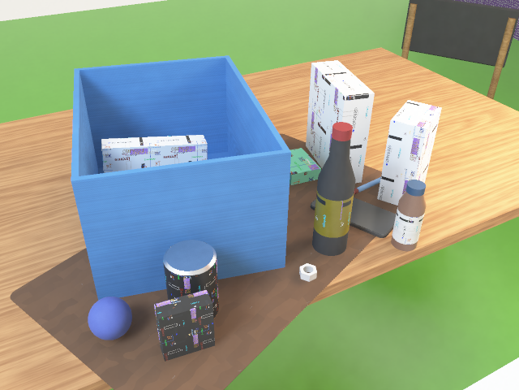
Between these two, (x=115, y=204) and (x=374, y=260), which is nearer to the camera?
(x=115, y=204)

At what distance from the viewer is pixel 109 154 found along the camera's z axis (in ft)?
2.794

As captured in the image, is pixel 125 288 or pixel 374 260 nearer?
pixel 125 288

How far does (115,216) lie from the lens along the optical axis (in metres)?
0.731

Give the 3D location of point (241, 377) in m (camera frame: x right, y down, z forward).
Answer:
(-0.057, 0.566, 1.638)

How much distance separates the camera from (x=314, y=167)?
1.083 metres

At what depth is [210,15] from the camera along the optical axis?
15.707 feet

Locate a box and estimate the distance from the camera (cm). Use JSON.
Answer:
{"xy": [185, 324], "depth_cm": 69.4}

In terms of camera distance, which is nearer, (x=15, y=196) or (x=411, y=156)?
(x=411, y=156)

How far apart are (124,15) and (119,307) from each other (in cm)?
452.0

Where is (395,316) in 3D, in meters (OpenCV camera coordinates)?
(0.477, 0.426, 1.851)

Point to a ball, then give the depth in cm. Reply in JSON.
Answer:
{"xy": [109, 318], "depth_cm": 71.3}

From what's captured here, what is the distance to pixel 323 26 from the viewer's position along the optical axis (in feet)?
14.994

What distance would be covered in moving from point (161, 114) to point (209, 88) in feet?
0.369

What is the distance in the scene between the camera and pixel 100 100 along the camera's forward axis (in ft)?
3.401

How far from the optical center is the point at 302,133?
49.71 inches

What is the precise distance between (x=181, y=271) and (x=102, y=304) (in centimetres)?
12.1

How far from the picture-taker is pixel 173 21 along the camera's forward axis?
463.4cm

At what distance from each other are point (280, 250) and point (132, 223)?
0.243m
